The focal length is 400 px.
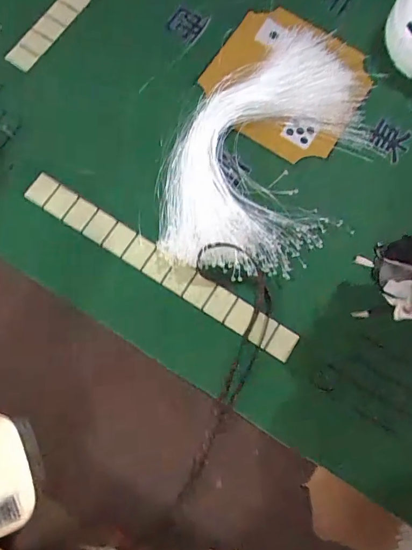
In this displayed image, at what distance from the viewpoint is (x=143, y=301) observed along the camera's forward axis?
49.9 centimetres

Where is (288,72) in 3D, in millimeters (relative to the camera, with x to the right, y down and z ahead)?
(115, -282, 550)

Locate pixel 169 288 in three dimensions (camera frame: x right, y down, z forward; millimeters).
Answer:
(-47, 17, 508)

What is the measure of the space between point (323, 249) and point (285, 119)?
0.634 ft

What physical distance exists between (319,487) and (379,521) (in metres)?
0.07

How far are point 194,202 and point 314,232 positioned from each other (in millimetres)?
166

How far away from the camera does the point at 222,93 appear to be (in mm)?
534

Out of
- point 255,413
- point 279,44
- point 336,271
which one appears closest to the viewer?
point 255,413

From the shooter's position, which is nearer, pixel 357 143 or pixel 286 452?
pixel 286 452

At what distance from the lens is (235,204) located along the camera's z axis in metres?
0.51

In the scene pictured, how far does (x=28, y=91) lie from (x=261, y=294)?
1.514ft

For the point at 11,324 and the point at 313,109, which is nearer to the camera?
the point at 11,324

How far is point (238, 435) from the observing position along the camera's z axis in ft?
1.53

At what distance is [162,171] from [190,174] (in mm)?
49

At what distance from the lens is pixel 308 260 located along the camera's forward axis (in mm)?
528

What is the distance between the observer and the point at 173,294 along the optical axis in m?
0.51

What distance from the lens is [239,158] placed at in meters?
0.55

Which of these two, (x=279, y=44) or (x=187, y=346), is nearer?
(x=187, y=346)

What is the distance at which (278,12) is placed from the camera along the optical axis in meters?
0.59

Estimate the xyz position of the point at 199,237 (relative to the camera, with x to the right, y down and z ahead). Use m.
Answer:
(-0.008, -0.046, 0.487)

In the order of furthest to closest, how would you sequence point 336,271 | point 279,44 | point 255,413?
point 279,44 → point 336,271 → point 255,413

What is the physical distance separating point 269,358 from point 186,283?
0.462ft

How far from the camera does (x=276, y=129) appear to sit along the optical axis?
559 millimetres
